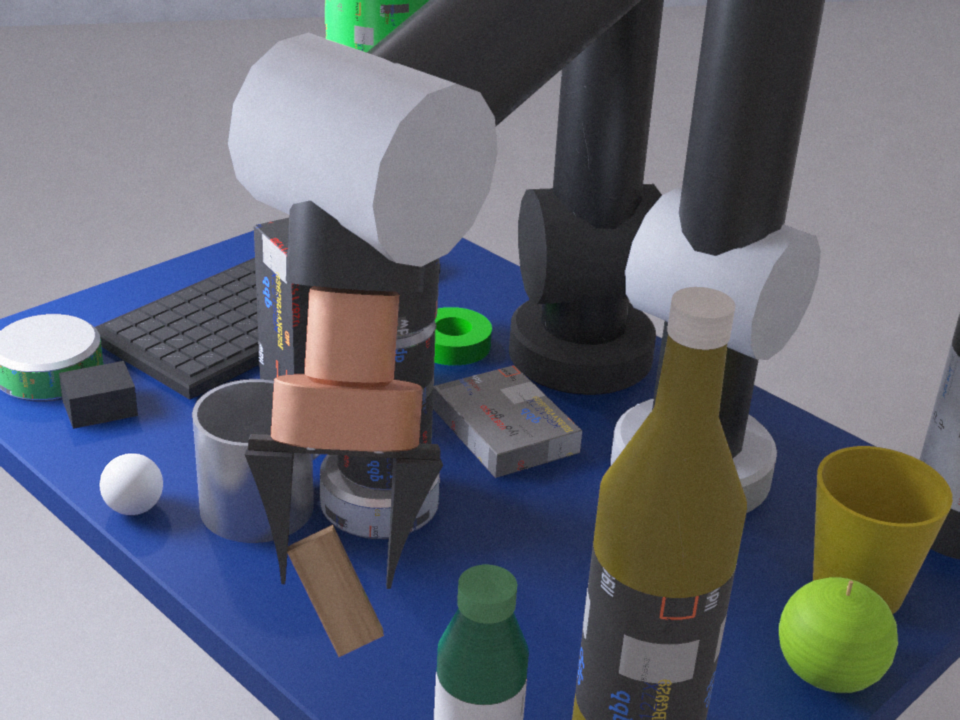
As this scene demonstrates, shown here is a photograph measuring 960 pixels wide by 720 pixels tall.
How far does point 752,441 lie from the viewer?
1.01m

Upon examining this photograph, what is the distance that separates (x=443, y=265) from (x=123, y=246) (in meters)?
1.45

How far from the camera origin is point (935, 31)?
13.038ft

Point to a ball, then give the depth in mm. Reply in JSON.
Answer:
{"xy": [131, 484], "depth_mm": 932}

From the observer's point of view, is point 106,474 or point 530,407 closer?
point 106,474

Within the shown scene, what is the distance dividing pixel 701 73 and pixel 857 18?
3.44m

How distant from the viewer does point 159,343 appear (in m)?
1.12

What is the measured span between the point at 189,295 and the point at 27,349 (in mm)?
166

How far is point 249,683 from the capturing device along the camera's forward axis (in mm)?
853

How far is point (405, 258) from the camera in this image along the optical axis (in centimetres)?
66.4

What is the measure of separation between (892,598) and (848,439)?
21.2cm

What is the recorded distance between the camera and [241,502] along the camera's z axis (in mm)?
920

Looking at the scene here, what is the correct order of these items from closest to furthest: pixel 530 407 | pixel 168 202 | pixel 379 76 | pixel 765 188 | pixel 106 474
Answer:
pixel 379 76
pixel 765 188
pixel 106 474
pixel 530 407
pixel 168 202

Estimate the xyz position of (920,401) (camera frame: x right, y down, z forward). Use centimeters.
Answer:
(73.5, 6.9, 226.1)

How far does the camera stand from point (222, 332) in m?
1.14

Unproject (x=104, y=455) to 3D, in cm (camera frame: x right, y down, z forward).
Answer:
(-28.1, 7.2, 101.5)

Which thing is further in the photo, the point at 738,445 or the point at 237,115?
the point at 738,445

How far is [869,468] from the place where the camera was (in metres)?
0.92
